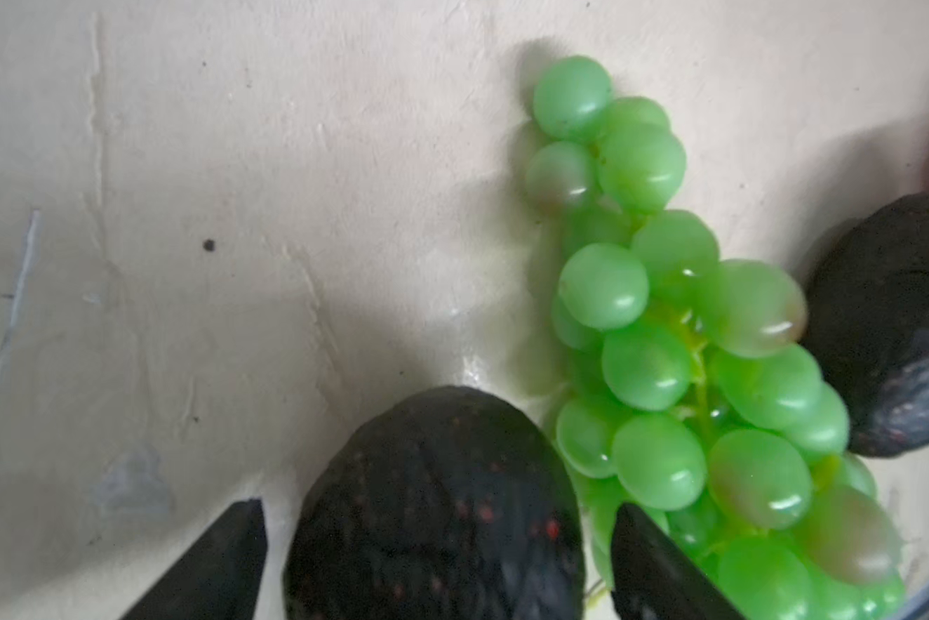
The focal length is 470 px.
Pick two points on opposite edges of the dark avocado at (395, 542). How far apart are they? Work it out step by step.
True size ~ 5.3 cm
Endpoints: (292, 542), (581, 542)
Size in pixels = 581 - 292 = 289 px
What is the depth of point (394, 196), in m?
0.12
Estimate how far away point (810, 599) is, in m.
0.11
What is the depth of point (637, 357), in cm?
10.3
